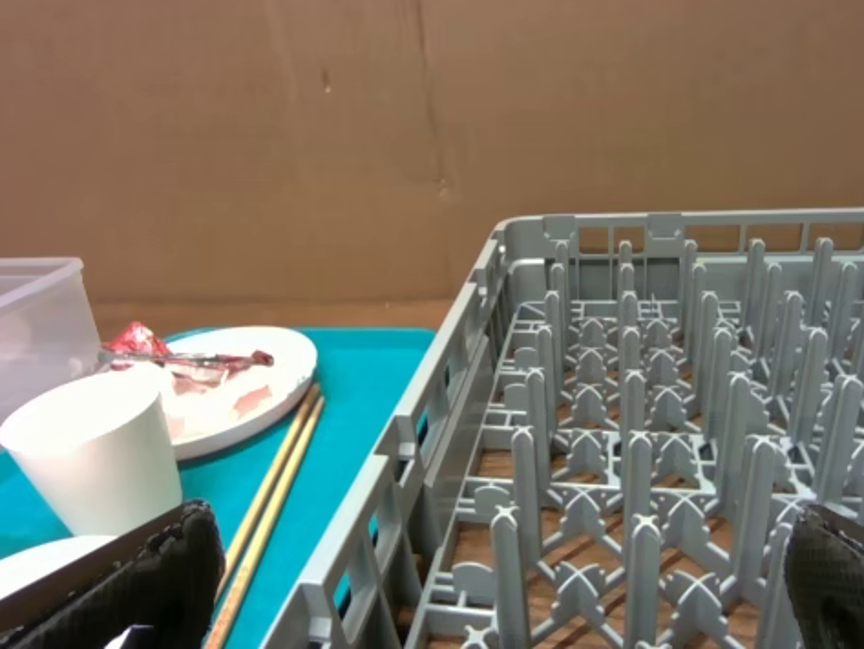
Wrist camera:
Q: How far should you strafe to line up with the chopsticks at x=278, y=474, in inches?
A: left 5.9in
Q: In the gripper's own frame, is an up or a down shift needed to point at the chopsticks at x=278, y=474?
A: down
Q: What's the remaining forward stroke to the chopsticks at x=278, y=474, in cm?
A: 24.0cm
